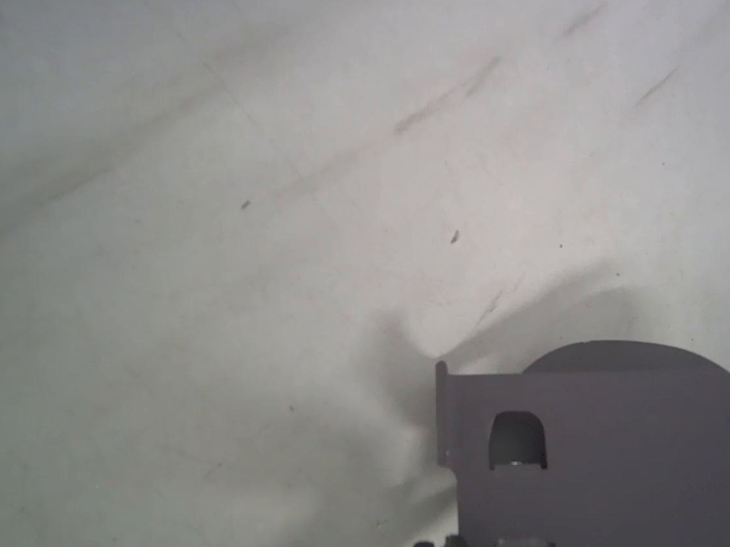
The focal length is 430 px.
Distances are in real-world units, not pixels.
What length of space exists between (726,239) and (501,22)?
5.05 inches

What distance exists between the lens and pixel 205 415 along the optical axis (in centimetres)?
9.2

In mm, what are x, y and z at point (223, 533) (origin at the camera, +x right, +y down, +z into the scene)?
(-28, 50, 89)

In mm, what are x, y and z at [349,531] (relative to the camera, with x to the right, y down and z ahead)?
(-3, 55, 97)

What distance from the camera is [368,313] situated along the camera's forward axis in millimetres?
106

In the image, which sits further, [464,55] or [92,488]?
[464,55]

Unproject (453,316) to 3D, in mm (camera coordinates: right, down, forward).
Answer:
(24, 11, 115)

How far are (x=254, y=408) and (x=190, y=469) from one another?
0.016 meters

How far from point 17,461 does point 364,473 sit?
0.208 ft

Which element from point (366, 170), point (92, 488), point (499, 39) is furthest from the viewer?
point (499, 39)

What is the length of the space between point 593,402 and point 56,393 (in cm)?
11.1

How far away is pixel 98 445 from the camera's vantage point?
0.085 meters

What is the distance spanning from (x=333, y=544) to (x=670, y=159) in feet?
0.564

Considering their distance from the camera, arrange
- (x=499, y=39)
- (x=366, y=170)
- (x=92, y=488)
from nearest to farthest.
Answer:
1. (x=92, y=488)
2. (x=366, y=170)
3. (x=499, y=39)

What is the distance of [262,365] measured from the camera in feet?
0.317

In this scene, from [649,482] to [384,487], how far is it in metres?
0.061

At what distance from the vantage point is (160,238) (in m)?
0.094

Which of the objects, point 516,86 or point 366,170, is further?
point 516,86

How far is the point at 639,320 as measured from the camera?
14.2 cm

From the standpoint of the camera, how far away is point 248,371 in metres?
0.095

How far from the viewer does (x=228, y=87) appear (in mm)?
103

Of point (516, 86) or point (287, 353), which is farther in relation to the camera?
point (516, 86)

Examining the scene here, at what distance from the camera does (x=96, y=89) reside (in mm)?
94
